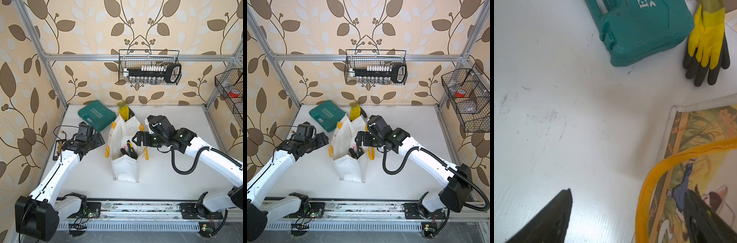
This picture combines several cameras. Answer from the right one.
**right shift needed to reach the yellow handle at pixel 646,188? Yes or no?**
yes

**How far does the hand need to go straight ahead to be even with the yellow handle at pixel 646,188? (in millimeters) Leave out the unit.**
56

